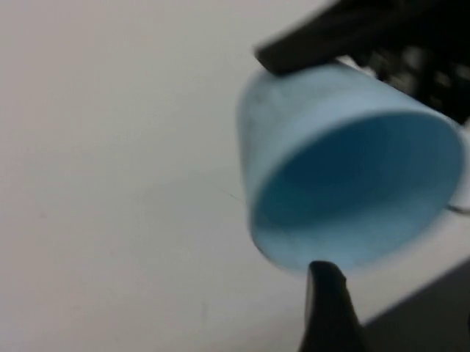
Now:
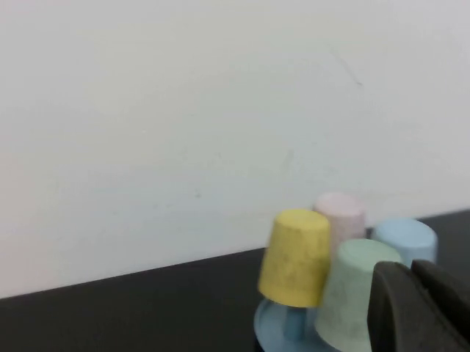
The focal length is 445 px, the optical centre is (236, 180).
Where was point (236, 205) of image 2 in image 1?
out of view
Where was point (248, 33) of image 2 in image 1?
[122, 197]
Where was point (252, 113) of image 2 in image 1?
[149, 278]
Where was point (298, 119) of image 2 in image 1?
[203, 268]
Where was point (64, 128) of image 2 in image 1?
out of view
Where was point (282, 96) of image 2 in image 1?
[178, 250]
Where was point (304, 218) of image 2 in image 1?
out of view
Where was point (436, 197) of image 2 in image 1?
[371, 299]
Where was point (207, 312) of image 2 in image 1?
out of view
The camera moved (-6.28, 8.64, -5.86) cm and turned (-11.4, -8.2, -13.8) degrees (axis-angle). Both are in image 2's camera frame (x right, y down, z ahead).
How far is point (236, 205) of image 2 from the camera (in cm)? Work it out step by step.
Same point in image 1: out of view, so can't triangulate
Estimated depth: about 68.3 cm
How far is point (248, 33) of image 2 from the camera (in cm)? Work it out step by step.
Same point in image 1: (122, 197)
Lens distortion: small
Without the rotation = (122, 197) rotated by (11.4, 8.2, 13.8) degrees = (196, 89)
Shift in y = 89 - 33 = 56 px
Pixels from centre = 89 - 180 = -91 px
Depth = (focal length * move down - pixels from centre * move ahead) / shift = (445 * 8.64 - (-91) * (-5.86)) / 56 = (3844.8 - 533.26) / 56 = 3311.54 / 56 = 59.1 cm
